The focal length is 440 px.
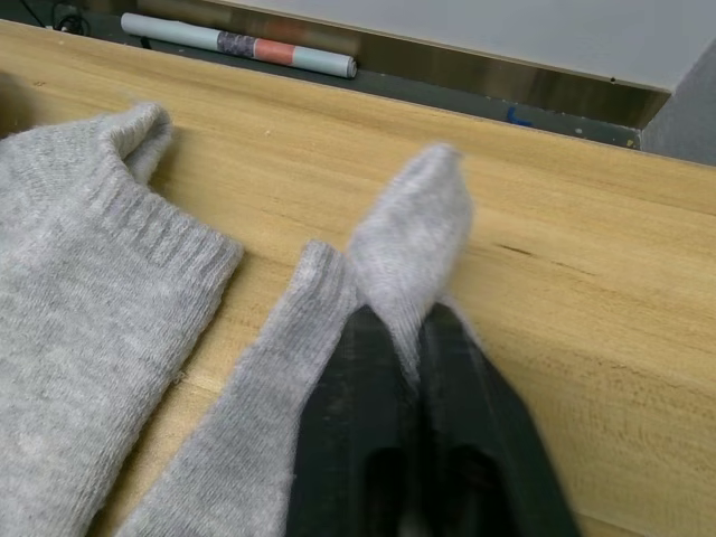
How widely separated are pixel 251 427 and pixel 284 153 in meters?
0.100

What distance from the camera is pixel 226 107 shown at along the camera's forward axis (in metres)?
0.170

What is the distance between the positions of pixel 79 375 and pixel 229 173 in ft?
0.262

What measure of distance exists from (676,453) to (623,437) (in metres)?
0.011

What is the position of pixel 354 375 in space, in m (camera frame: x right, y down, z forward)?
(-0.001, 0.018, 0.070)

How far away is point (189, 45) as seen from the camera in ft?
3.074

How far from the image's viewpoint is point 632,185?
0.503 ft

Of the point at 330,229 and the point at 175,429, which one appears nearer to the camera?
the point at 175,429

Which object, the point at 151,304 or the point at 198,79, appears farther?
the point at 198,79

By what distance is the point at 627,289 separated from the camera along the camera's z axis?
0.422ft

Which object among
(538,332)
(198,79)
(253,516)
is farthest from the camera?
(198,79)

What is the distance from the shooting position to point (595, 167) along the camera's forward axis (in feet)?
0.522

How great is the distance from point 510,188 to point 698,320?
6.8cm

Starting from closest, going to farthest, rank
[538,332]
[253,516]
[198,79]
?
[253,516]
[538,332]
[198,79]

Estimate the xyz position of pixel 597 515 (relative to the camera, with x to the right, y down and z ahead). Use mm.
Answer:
(53, 56, 95)

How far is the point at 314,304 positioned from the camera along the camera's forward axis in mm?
99

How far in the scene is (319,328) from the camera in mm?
96

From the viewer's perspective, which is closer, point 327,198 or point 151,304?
point 151,304

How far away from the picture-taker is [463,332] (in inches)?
3.05

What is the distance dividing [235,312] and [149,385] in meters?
0.027

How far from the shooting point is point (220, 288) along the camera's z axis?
0.379 feet

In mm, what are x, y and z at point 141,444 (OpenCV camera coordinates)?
(-49, 41, 97)

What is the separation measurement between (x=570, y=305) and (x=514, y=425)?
0.243 ft
